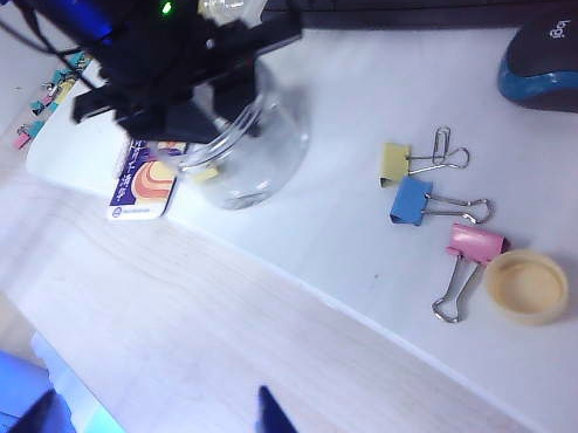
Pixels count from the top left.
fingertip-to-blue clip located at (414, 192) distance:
24.0 centimeters.
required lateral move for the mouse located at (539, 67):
Right.
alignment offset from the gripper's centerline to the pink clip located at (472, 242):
Right by 13.5 centimeters, down by 8.0 centimeters.
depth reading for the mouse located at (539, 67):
26.8 centimeters.
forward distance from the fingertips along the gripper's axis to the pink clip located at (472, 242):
15.3 centimeters.
